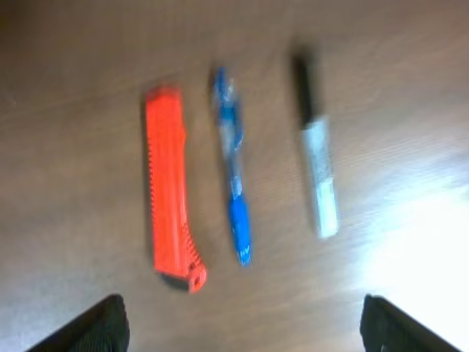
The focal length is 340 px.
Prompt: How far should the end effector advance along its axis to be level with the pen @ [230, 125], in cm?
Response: 16.3 cm from the fingertips.

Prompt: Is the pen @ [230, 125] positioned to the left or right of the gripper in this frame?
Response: Left, I think.

